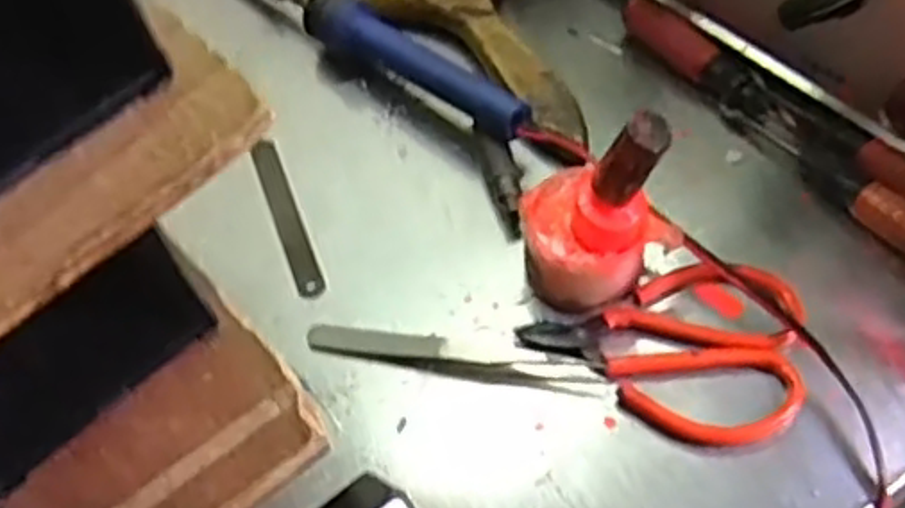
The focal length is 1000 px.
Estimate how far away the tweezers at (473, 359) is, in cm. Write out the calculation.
Edges: (306, 342), (606, 380)
True size across the view ≈ 11.7 cm
Size in the image = √((606 − 306)² + (380 − 342)²) = 302 px
Distance from the camera = focal length × true size ÷ size in the image = 1000 × 11.7 ÷ 302 = 38.7 cm
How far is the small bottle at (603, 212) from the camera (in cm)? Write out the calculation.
Edges: (658, 115), (551, 308)
True size across the view ≈ 8.2 cm
Size in the image = √((658 − 551)² + (308 − 115)²) = 221 px
Distance from the camera = focal length × true size ÷ size in the image = 1000 × 8.2 ÷ 221 = 37.1 cm
